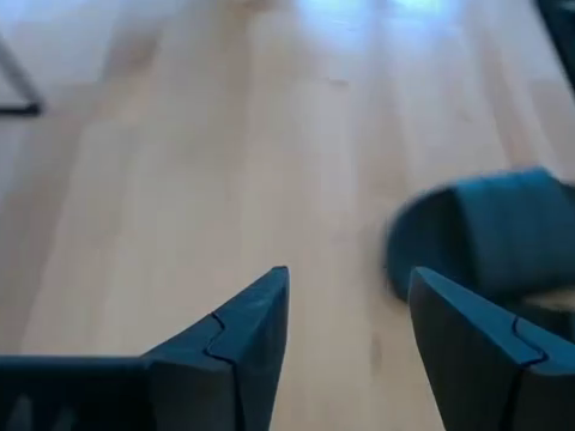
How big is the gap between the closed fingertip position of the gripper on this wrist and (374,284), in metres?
0.193

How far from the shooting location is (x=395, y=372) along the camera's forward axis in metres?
0.263

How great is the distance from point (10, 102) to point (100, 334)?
244 millimetres

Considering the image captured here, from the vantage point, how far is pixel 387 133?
357 millimetres

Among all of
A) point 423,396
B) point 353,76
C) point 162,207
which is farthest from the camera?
point 353,76

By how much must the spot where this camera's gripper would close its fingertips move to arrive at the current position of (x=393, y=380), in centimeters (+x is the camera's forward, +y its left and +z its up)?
(15.2, -5.6, -9.3)

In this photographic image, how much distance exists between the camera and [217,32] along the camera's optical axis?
417mm

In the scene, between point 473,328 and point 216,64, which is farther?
point 216,64

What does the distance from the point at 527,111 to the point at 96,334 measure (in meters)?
0.427

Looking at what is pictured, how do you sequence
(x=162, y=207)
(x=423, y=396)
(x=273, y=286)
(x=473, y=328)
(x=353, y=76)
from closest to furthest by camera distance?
(x=473, y=328), (x=273, y=286), (x=423, y=396), (x=162, y=207), (x=353, y=76)

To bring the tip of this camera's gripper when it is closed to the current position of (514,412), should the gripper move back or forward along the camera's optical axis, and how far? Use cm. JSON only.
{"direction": "back", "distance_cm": 5.2}

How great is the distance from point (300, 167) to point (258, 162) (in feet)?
0.121

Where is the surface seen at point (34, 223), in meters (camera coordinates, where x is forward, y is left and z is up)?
(0.313, 0.196, -0.006)

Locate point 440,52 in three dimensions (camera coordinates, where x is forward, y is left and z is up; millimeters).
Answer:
(408, -165, 177)

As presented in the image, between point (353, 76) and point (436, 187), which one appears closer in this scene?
point (436, 187)

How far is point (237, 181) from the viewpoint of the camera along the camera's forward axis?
332mm

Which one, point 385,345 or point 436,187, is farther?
point 436,187

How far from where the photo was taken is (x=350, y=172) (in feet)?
1.105

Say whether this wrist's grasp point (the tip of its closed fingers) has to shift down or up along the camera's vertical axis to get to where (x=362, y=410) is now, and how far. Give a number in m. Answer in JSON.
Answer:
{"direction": "down", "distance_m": 0.109}

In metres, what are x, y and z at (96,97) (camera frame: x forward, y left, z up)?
(0.374, 0.177, 0.110)

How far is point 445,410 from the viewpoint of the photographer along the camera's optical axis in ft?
0.265

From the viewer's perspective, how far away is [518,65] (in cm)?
40.0

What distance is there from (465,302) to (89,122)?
14.50 inches

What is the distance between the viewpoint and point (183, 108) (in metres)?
0.368

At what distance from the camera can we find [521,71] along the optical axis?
396 mm

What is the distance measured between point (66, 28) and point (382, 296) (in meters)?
0.416

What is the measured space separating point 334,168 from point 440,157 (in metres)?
0.098
